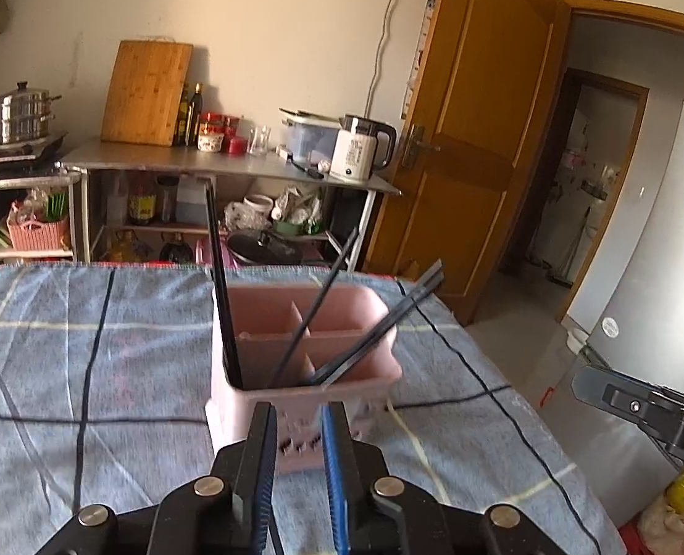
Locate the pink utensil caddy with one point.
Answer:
[300,377]

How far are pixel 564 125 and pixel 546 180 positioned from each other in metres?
0.533

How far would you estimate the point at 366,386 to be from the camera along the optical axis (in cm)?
28.7

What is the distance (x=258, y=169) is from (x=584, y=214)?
357.8 cm

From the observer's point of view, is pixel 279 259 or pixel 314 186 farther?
pixel 314 186

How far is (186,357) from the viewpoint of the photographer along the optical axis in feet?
1.294

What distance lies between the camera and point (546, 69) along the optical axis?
143.7cm

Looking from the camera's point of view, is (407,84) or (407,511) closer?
(407,511)

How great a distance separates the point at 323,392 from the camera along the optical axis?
0.883 feet

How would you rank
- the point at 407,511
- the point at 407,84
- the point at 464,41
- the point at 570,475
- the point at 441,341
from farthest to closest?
the point at 407,84, the point at 464,41, the point at 441,341, the point at 570,475, the point at 407,511

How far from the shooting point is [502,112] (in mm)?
1483

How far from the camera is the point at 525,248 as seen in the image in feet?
10.470

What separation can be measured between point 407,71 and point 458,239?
2.793ft

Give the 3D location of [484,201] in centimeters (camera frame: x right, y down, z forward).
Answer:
(68.4, -36.8, 170.3)

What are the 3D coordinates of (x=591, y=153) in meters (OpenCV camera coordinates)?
(2.514, -1.297, 3.067)

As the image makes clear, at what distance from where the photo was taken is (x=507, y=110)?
148.6 cm

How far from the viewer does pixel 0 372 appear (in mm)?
275

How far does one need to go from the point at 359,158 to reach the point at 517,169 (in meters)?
0.908
